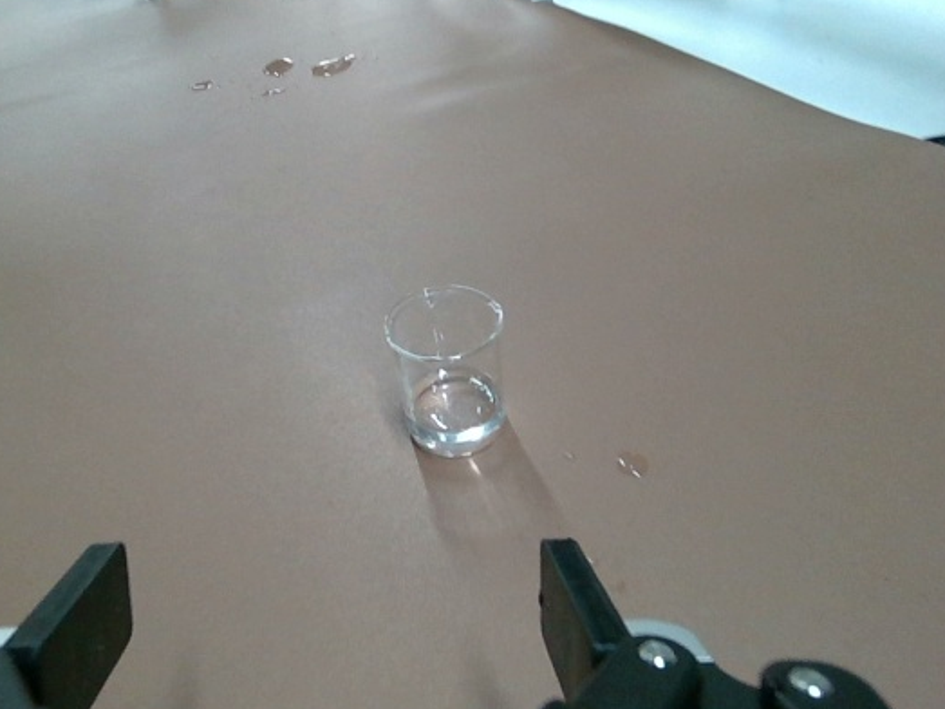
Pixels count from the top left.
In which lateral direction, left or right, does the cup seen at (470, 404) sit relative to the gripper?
right
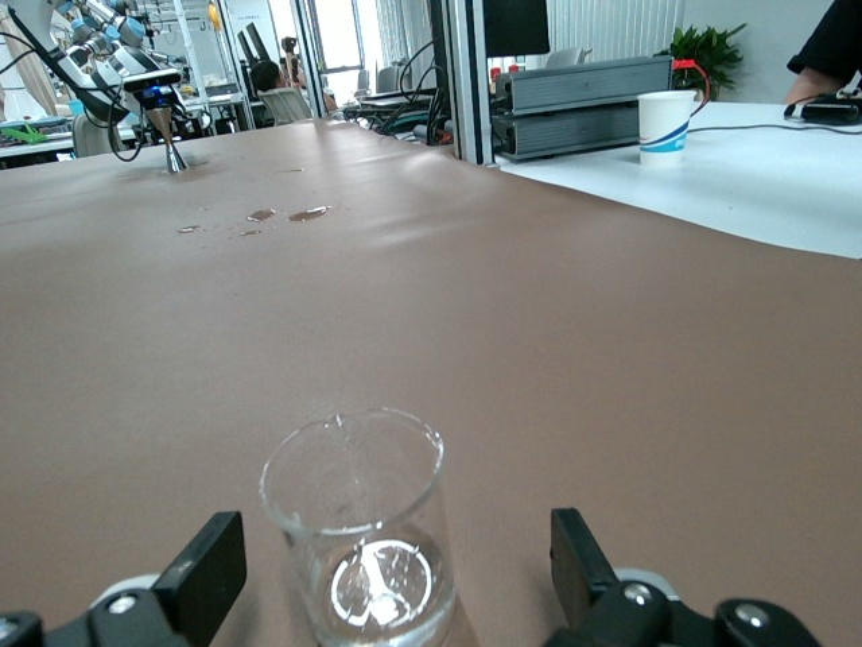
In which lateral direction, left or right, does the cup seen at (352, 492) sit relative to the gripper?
left
